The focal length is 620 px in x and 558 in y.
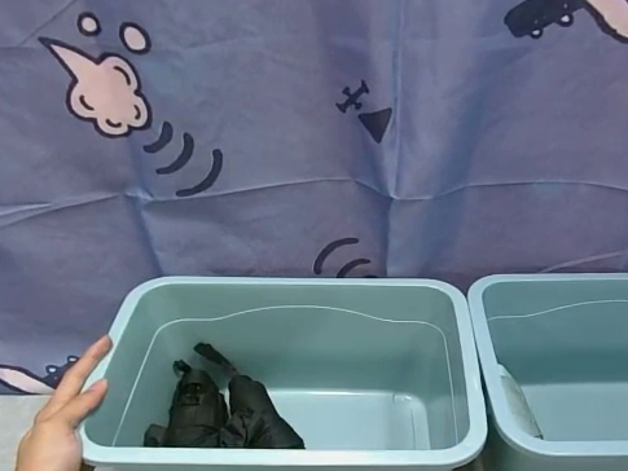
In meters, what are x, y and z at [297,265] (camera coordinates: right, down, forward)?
(-0.017, 0.036, 0.669)

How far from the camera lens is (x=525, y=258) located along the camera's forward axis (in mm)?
631

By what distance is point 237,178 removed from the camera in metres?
0.607

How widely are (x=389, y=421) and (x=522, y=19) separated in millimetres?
449

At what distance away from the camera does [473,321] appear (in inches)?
21.56

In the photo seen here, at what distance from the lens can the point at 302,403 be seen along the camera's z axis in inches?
27.07

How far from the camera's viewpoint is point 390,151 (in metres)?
0.553

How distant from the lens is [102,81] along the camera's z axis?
560 mm

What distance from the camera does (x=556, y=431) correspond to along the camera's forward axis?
0.671 meters

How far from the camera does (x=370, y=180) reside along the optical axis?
601 mm

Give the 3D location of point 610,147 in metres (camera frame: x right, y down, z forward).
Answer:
(0.269, -0.089, 0.560)

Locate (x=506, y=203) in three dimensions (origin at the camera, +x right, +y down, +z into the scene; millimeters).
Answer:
(189, -35, 609)

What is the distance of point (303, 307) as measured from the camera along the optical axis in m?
0.636

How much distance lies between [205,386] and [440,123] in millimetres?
384

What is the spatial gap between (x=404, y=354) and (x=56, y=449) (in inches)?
13.88
